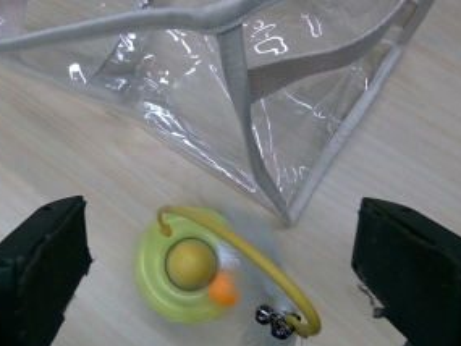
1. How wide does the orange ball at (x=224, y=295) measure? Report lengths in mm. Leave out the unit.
19
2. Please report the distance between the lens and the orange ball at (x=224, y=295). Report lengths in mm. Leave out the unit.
246
